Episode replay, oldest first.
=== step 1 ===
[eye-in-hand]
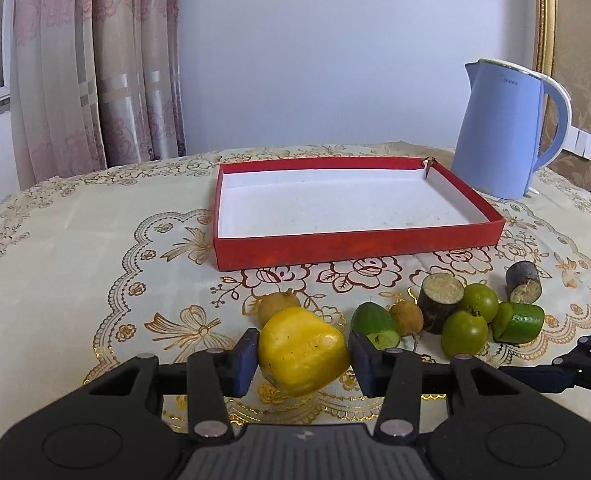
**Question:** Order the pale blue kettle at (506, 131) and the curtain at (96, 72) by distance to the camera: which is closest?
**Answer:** The pale blue kettle.

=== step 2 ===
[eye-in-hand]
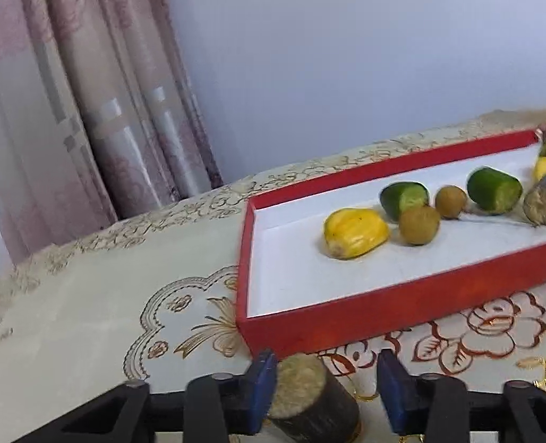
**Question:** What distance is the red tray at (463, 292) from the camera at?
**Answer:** 0.193m.

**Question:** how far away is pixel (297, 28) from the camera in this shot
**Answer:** 1.015m.

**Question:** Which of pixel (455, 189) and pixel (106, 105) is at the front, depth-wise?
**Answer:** Pixel (455, 189).

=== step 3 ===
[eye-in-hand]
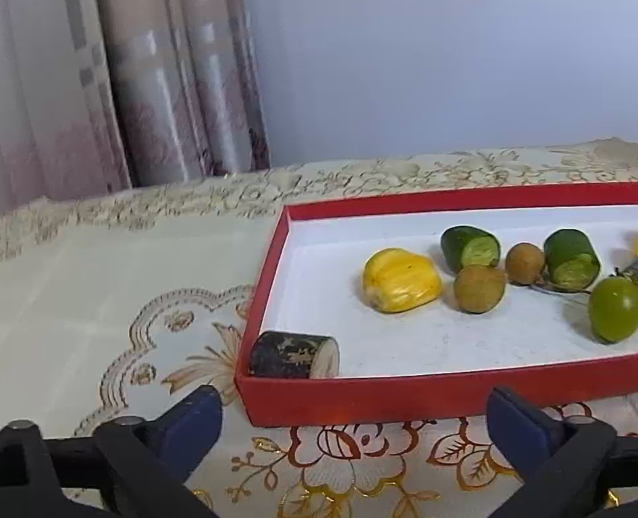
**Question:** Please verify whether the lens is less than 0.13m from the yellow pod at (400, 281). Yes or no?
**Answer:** No.

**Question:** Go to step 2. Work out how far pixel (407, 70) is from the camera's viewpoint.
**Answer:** 0.964m.

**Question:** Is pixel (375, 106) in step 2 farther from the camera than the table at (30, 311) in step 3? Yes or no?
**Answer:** Yes.

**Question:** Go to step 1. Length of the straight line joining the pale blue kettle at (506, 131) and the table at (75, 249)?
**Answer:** 0.628m.

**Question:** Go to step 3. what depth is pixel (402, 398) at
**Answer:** 0.209m.

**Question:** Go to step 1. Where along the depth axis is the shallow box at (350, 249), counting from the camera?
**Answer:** 0.282m.

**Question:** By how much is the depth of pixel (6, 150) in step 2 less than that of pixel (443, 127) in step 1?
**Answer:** 0.343m.

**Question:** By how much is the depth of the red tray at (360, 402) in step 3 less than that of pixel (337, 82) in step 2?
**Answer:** 0.840m.

